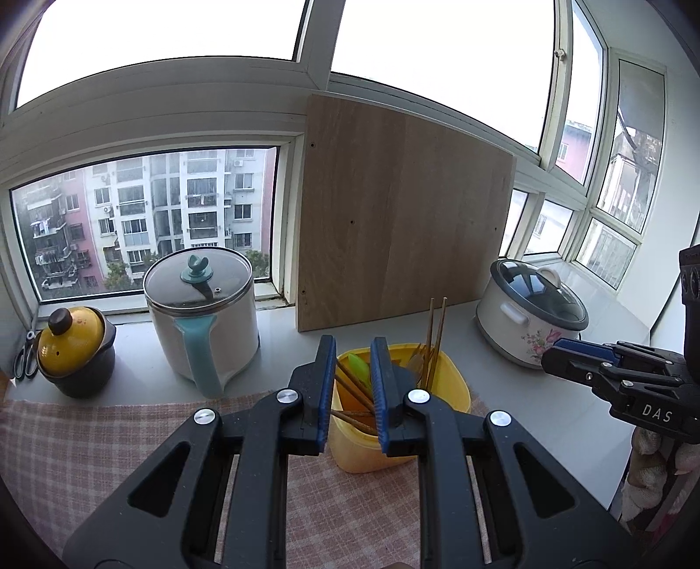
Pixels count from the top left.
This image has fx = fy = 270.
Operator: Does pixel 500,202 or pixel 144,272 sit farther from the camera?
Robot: pixel 500,202
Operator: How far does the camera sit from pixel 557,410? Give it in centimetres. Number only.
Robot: 38.1
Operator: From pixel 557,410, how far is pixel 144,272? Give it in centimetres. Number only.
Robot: 90.3
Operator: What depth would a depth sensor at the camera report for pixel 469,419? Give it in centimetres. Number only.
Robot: 7.0
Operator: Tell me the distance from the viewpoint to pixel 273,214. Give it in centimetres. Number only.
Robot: 50.1
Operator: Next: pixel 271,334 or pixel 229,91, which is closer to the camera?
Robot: pixel 229,91
